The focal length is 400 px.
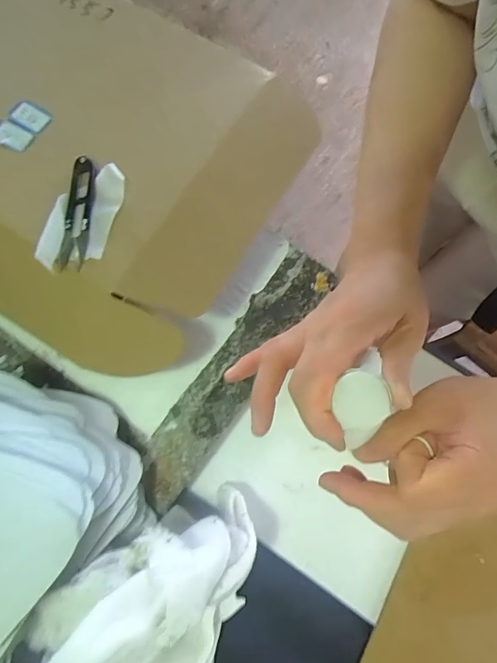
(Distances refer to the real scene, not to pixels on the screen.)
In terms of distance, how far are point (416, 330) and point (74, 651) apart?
0.310 metres

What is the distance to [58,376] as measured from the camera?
16.18 inches

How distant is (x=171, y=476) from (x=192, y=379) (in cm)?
9.7

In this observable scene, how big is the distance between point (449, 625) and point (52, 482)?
0.387m

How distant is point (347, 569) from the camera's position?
1.292 feet

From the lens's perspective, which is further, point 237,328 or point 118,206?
point 237,328

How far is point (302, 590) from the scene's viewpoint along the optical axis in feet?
1.286

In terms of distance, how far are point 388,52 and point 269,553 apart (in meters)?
0.440

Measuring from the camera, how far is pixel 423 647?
37.8 centimetres

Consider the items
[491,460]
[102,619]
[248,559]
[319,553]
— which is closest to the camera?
[491,460]

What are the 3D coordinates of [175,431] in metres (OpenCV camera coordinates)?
(-0.073, 0.101, 0.398)

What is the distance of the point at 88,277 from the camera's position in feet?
1.103

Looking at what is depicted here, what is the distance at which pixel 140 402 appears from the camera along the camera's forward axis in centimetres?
40.4

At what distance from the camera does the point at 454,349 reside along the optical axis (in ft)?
2.374

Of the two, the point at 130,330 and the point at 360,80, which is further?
the point at 360,80

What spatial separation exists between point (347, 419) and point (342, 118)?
1.445 metres

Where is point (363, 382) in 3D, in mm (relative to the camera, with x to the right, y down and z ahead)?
(60, 27, 207)

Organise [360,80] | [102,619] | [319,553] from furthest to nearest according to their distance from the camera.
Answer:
[360,80] → [319,553] → [102,619]

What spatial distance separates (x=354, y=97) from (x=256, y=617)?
1.532 meters

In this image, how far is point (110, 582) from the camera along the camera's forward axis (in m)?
0.307

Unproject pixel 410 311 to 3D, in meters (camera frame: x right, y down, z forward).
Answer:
(0.095, -0.012, 0.231)

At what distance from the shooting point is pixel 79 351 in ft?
1.167

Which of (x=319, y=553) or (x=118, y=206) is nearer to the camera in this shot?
(x=118, y=206)
